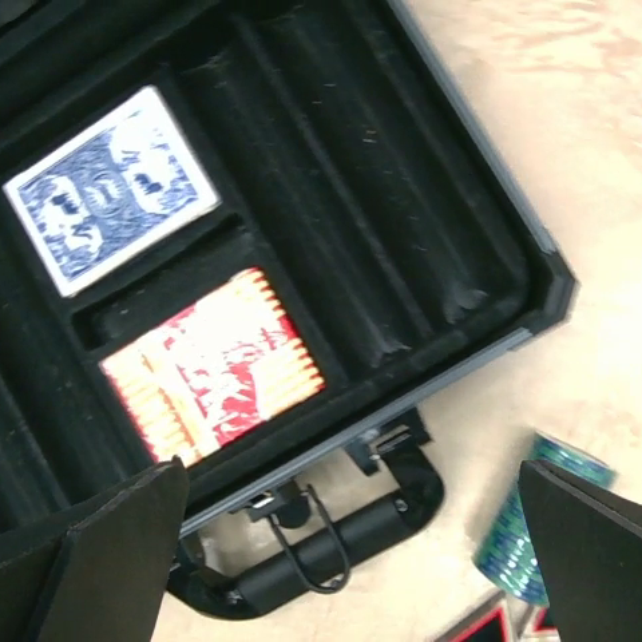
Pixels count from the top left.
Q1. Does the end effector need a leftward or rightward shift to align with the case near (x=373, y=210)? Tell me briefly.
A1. I'm going with right.

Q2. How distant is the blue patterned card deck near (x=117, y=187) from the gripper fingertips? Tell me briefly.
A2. Something like 0.204 m.

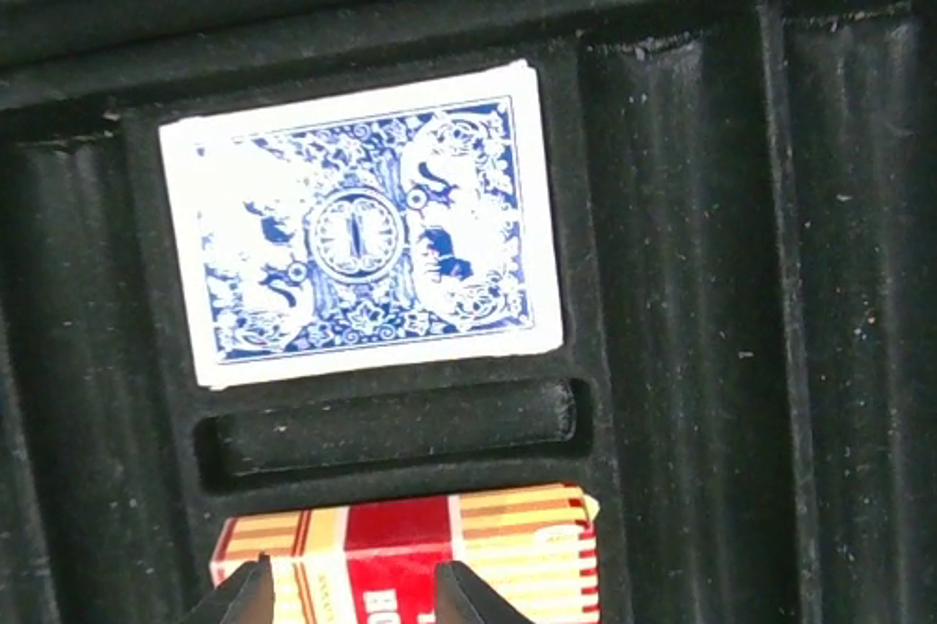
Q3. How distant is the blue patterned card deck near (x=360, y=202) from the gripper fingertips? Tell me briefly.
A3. Something like 0.089 m.

